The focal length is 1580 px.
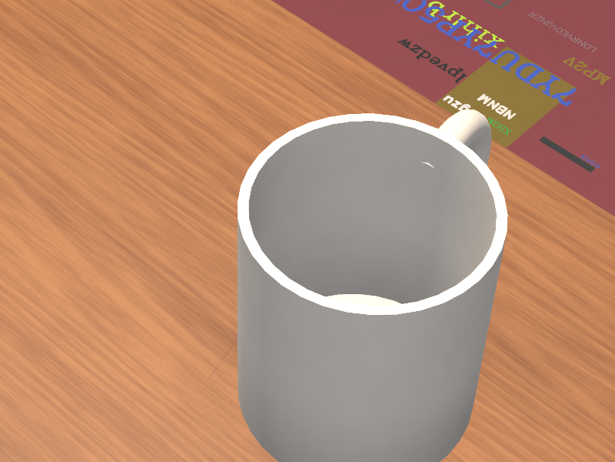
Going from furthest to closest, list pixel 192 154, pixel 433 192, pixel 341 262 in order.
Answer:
pixel 192 154 > pixel 341 262 > pixel 433 192

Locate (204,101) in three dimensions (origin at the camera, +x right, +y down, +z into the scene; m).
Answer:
(-0.037, -0.047, 0.574)

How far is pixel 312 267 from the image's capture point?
0.496 m

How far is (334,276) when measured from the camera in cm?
50.3

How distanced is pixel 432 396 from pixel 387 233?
0.065 m

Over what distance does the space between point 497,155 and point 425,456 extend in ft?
0.449

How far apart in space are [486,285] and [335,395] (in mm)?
52

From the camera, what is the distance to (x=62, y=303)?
510 millimetres

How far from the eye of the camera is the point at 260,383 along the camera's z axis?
1.488 feet

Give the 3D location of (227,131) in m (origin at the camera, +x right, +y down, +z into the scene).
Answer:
(-0.029, -0.036, 0.564)

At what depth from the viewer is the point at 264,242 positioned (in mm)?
466

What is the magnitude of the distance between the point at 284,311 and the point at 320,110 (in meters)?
0.168

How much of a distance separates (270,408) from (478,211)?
0.083 m

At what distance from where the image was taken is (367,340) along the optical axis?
41.4cm

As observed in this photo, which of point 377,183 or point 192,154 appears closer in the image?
point 377,183

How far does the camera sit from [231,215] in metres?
0.537

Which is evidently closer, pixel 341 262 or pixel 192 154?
pixel 341 262

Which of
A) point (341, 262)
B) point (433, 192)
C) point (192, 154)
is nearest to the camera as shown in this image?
point (433, 192)

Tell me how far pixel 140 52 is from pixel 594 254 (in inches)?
7.29

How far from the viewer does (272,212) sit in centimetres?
46.1

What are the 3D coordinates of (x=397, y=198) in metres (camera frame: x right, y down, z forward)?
(0.027, -0.010, 0.474)

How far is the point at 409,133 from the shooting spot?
1.486 feet
